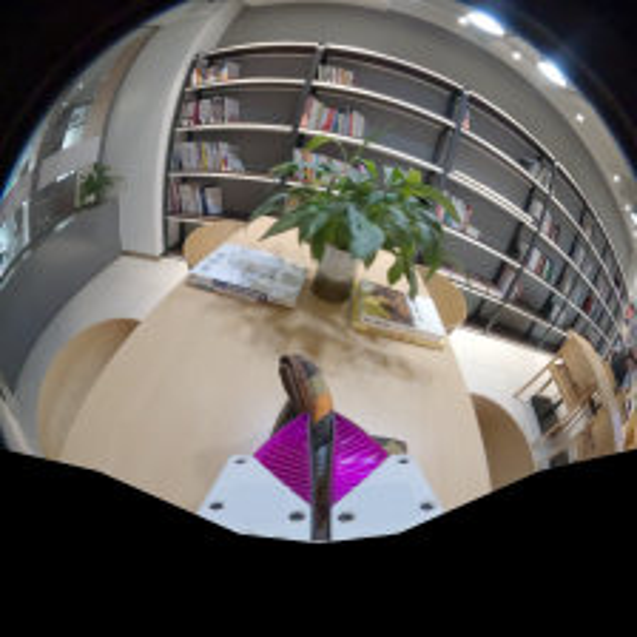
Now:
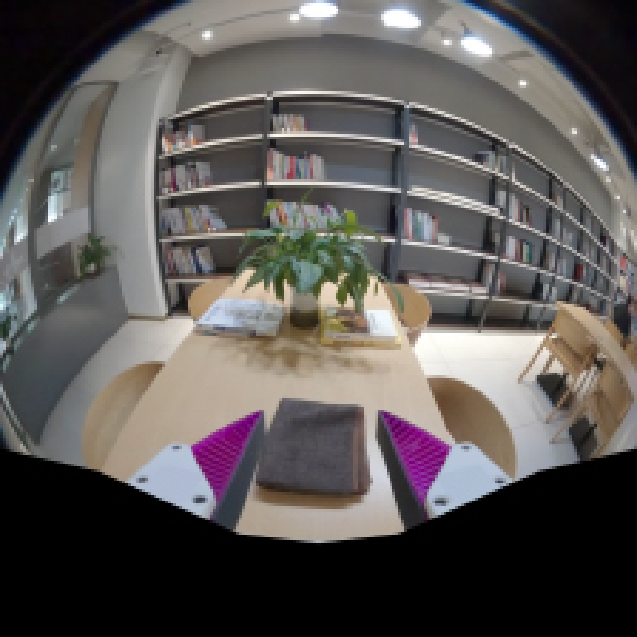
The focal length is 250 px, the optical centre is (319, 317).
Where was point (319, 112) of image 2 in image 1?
[371, 73]
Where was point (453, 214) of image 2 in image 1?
[487, 210]
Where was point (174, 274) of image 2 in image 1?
[177, 212]
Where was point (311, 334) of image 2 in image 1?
[339, 311]
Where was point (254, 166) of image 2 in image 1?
[288, 111]
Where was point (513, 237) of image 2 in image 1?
[538, 250]
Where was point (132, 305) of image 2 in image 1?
[127, 241]
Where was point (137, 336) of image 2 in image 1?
[127, 275]
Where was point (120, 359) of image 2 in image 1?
[105, 298]
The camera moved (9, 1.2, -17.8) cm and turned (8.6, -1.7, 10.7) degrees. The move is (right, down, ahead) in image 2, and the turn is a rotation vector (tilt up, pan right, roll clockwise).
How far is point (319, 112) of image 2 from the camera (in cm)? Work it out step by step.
In image 1: (371, 73)
Lens distortion: too large to triangulate
Estimated depth ≈ 158.0 cm
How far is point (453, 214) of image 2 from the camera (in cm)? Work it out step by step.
In image 1: (487, 210)
Lens distortion: too large to triangulate
Estimated depth ≈ 196.3 cm
